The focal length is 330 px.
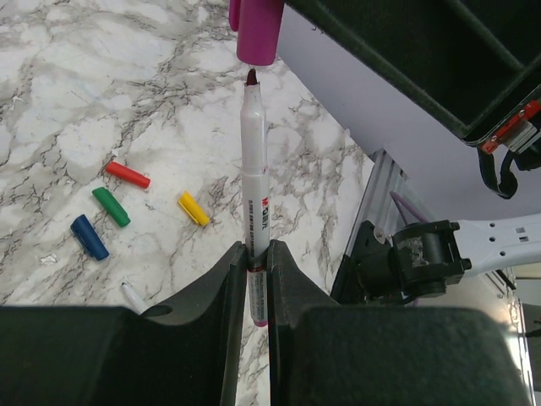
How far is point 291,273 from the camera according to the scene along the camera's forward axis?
103 mm

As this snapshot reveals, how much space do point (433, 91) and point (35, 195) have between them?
30.5 centimetres

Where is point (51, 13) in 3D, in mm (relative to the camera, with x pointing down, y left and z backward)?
(-206, 235, -348)

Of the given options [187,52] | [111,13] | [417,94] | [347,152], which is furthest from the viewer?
[347,152]

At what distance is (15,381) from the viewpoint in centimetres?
2.9

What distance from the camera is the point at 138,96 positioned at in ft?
1.230

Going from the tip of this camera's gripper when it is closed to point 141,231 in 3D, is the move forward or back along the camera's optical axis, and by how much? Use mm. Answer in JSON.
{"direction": "forward", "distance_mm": 171}

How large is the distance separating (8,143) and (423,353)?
1.148 feet

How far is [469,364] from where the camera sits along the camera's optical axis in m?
0.030

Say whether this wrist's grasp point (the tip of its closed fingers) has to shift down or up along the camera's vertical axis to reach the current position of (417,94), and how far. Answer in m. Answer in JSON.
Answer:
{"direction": "up", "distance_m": 0.053}

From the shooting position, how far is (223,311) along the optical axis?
80 millimetres

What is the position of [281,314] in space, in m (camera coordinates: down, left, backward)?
(0.023, -0.002, -0.072)

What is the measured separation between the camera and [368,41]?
9.0cm

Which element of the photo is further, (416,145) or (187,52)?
(416,145)

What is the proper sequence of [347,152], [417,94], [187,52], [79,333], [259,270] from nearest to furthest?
[79,333]
[417,94]
[259,270]
[187,52]
[347,152]

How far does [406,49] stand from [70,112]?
33.1 cm

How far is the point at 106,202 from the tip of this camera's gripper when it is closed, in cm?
21.1

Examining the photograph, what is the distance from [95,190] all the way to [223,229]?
0.139 meters

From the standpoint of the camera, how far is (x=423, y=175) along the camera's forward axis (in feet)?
2.270

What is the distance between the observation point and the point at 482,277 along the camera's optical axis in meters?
0.770

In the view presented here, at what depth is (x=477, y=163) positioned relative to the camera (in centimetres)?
63.5

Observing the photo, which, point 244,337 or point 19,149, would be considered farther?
point 244,337

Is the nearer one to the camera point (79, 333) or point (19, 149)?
point (79, 333)

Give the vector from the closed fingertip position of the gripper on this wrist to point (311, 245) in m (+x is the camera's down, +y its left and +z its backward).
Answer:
(0.034, -0.060, -0.311)

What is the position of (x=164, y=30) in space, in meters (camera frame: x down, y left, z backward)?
(-0.236, 0.146, -0.440)

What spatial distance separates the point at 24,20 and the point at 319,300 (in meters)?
0.413

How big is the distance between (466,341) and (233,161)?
40.9 cm
